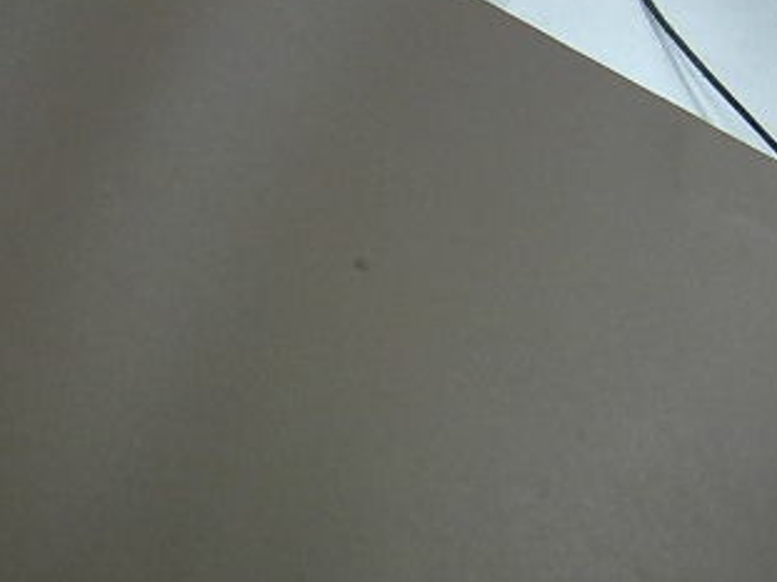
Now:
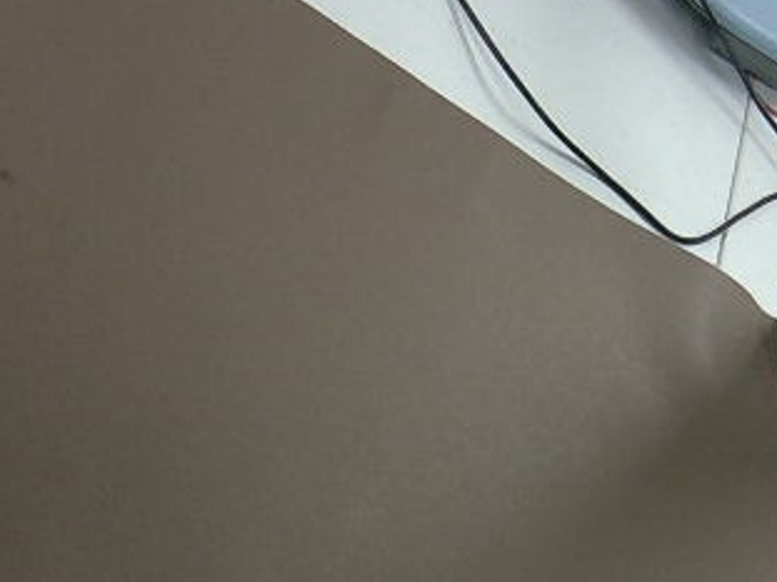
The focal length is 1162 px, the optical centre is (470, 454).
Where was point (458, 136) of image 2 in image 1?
[752, 174]
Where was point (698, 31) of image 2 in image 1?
out of view
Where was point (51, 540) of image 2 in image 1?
out of view
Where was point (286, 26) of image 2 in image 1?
[578, 83]
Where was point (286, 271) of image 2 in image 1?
[623, 330]
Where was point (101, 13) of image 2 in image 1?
[416, 93]
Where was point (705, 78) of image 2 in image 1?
out of view
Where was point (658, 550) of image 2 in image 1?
out of view
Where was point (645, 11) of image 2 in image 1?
out of view
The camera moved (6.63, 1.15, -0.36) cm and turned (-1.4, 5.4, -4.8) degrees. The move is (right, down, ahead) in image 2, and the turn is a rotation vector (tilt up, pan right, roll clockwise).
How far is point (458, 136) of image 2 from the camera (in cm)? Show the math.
Match in image 1: (752, 174)
Lens distortion: small
Corrected for the turn = (752, 174) rotated by (1.4, -5.4, 4.8) degrees = (663, 169)
Disparity in x = 663 - 458 = 205 px
Pixels from centre = 663 - 470 = 193 px
Depth = (focal length × move right - pixels from centre × move ahead) / disparity = (1162 × 6.63 - 193 × (-0.36)) / 205 = (7704.06 - (-69.48)) / 205 = 7773.54 / 205 = 37.9 cm
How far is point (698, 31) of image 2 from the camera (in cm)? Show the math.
Match in image 1: out of view, so can't triangulate
Estimated depth ≈ 66.9 cm
